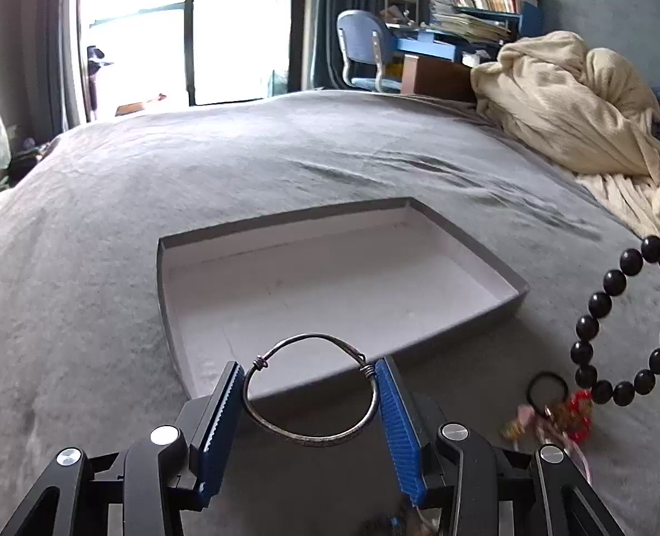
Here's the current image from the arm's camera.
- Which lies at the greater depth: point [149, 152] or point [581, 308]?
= point [149, 152]
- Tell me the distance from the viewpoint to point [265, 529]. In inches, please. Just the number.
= 5.3
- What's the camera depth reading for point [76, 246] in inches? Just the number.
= 12.4
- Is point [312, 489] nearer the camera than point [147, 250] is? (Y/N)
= Y
